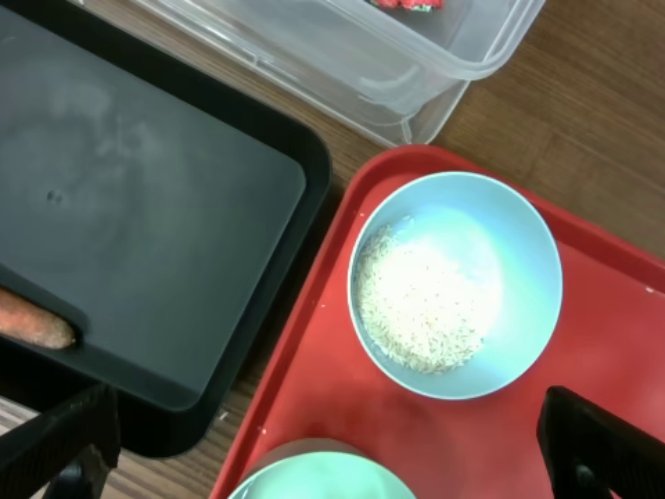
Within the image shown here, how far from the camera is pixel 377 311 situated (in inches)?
10.48

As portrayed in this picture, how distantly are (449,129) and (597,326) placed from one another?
163 mm

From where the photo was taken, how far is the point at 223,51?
0.263m

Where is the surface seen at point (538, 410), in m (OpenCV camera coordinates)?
(0.134, 0.105, 0.291)

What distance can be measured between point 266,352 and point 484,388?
0.126 meters

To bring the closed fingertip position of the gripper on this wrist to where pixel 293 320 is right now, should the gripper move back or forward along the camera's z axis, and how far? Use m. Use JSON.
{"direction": "forward", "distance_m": 0.160}

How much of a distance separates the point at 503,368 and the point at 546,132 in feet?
0.514

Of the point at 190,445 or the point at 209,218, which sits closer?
the point at 190,445

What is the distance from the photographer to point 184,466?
10.34 inches

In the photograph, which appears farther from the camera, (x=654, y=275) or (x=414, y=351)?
(x=654, y=275)

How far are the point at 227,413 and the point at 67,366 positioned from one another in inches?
3.70

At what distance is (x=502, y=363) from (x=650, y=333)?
127 millimetres

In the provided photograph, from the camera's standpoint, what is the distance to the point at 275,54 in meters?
0.265

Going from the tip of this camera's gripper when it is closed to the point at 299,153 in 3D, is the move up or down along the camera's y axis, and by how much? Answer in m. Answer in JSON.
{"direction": "up", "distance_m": 0.089}

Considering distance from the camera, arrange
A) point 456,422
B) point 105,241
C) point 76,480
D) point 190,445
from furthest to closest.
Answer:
1. point 456,422
2. point 105,241
3. point 190,445
4. point 76,480

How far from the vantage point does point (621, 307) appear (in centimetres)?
29.9

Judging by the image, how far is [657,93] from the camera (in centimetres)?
30.8

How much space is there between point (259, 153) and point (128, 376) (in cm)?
14.9

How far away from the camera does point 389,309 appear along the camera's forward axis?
0.268m

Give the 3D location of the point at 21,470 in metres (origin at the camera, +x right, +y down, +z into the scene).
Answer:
(-0.047, 0.033, 0.067)

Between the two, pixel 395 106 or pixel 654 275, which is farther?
pixel 654 275

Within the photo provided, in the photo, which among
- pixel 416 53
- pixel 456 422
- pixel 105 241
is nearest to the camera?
pixel 416 53

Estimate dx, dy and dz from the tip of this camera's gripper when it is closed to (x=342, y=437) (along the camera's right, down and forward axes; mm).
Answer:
(7, 80, 178)

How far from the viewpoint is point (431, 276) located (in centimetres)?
27.5

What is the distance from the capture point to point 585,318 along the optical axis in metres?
0.296

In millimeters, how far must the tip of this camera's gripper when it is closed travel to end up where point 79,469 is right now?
48

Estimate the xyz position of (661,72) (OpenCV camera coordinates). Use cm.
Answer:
(22.8, -12.2, 30.9)
